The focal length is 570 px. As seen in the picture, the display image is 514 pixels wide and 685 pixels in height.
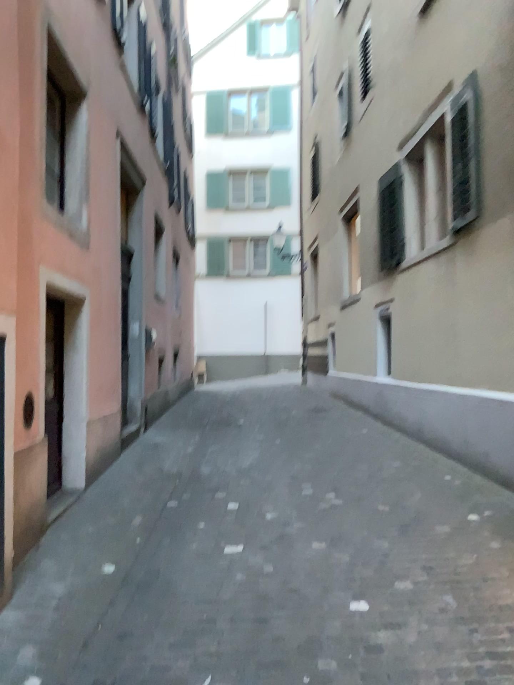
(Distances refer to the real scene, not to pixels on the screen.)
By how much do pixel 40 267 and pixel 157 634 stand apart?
7.35 feet

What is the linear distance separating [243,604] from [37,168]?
268 centimetres

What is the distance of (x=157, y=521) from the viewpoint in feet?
13.7

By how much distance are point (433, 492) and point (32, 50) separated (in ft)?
14.0

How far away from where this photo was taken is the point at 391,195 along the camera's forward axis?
3232 mm

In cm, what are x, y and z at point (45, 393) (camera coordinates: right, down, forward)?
(-156, 43, 422)

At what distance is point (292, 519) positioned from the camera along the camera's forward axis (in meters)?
4.14

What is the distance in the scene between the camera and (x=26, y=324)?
3158 millimetres

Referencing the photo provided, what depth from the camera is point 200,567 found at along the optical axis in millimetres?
3352

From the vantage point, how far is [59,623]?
269cm

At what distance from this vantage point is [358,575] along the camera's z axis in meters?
3.19

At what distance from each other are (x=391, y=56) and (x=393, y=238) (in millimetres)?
956

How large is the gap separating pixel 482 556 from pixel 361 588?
0.91m

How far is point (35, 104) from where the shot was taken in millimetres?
3293

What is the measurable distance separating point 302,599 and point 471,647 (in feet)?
2.71

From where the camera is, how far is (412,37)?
2830mm

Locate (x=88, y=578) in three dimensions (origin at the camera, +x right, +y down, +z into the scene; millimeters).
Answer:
(-939, 1362, 3191)

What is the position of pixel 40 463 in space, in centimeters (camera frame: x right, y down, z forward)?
(-146, 86, 385)
